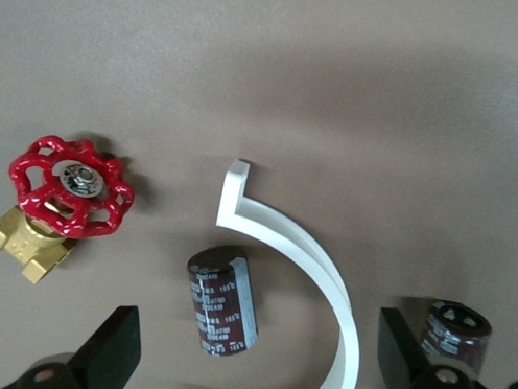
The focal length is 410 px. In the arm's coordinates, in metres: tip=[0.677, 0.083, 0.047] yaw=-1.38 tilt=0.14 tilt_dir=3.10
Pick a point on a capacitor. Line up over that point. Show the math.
Capacitor: pixel (219, 270)
Spot straight below the gripper: (268, 271)
Gap right in the picture ≈ -0.020 m
Gap up in the picture ≈ 0.014 m
Picture right, in the arm's axes = (cos(yaw), sin(yaw)) = (cos(-1.38), sin(-1.38)) = (0.190, -0.982)
Picture up, in the arm's axes = (-sin(yaw), cos(yaw)) = (0.982, 0.190)
Move = gap right × picture right + gap up × picture up = -0.020 × (0.190, -0.982) + 0.014 × (0.982, 0.190) = (0.010, 0.022) m
Goal = tip + move = (0.677, 0.083) + (0.010, 0.022) = (0.687, 0.105) m
Distance to move = √(0.010² + 0.022²) = 0.024 m
Lined up already (within 0.02 m)? 0.024 ≥ 0.02, so no
